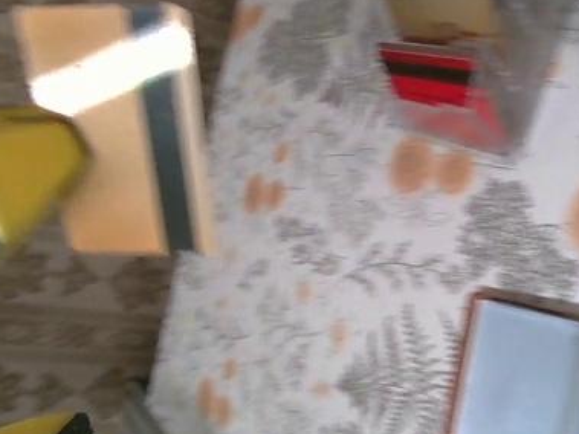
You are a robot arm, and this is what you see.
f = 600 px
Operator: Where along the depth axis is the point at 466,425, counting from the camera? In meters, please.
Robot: 0.303 m.
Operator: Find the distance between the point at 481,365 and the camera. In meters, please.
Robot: 0.301 m.
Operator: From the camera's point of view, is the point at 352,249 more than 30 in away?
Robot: No.
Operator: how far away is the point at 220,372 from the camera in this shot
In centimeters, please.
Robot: 57.0 cm.
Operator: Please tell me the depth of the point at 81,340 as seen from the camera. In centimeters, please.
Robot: 73.6 cm.
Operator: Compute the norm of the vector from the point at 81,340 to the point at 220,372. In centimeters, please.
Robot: 24.7 cm.
